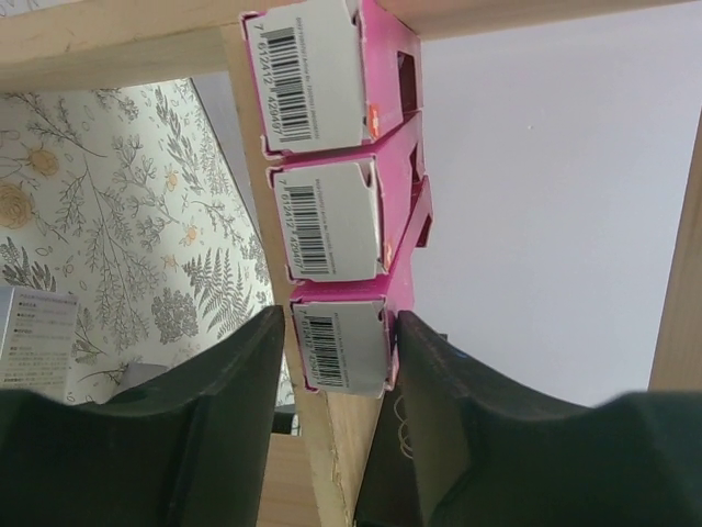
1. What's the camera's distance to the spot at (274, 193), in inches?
That's 5.3 inches.
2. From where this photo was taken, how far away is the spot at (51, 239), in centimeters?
Around 29.0 centimeters.
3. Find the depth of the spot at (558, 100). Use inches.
The depth is 16.7 inches.
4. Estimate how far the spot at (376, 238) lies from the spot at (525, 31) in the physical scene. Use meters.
Around 0.380 meters, point to point.
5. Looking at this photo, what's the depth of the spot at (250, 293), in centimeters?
The depth is 56.3 centimeters.
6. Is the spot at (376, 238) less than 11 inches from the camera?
yes
